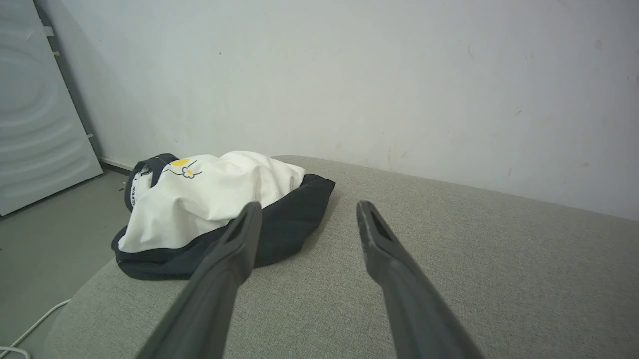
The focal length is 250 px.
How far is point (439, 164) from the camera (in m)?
0.60
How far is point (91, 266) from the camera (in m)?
0.80
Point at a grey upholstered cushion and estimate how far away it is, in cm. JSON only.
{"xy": [529, 262], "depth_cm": 27.1}
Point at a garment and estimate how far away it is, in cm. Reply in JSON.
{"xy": [293, 215], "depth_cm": 29.9}
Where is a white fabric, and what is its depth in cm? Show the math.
Location: (207, 185)
Opposite edges: (129, 219), (297, 166)
Size in the image = √((297 - 129)² + (219 - 166)²) = 176 px
Actual size ≈ 23.1 cm
Distance = focal length × actual size / size in the image = 250 × 23.1 / 176 = 32.8 cm
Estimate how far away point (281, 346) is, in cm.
21.2
